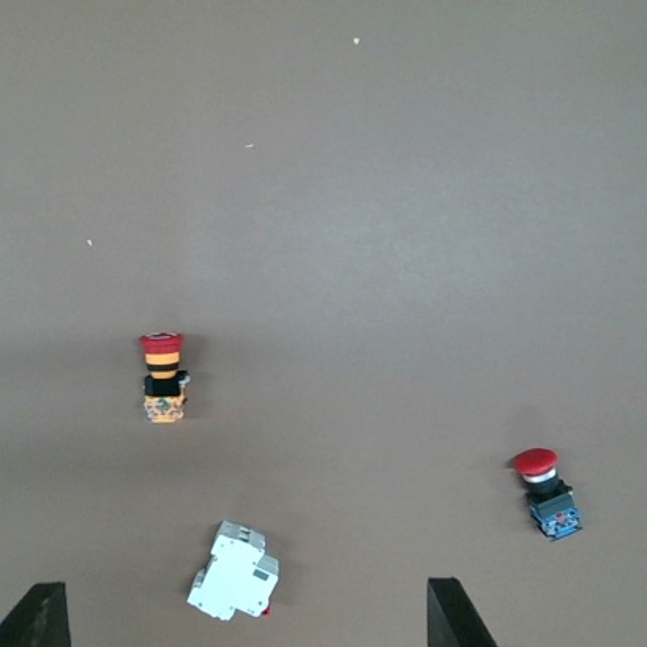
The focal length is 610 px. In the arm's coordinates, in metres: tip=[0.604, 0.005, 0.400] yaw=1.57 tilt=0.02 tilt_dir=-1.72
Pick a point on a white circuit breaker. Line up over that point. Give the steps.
White circuit breaker: at (237, 579)
Spot straight below the gripper: (282, 384)
Gap right in the picture ≈ -0.043 m
Gap up in the picture ≈ -0.175 m
Picture right, in the arm's axes = (cos(yaw), sin(yaw)) = (cos(1.57), sin(1.57)) = (0.001, 1.000)
Picture up, in the arm's axes = (-sin(yaw), cos(yaw)) = (-1.000, 0.001)
Move = gap right × picture right + gap up × picture up = -0.043 × (0.001, 1.000) + (-0.175) × (-1.000, 0.001) = (0.175, -0.043) m
New position = tip + move = (0.604, 0.005) + (0.175, -0.043) = (0.779, -0.038) m
Distance to move = √(0.175² + (-0.043)²) = 0.180 m
Lined up before moving (within 0.02 m)? 0.180 ≥ 0.02, so no
